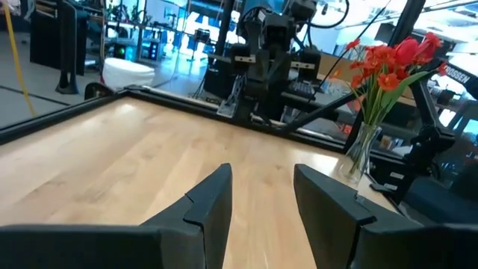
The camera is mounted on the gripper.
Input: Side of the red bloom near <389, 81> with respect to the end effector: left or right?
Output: Right
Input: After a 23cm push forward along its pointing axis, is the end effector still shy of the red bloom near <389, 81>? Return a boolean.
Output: True
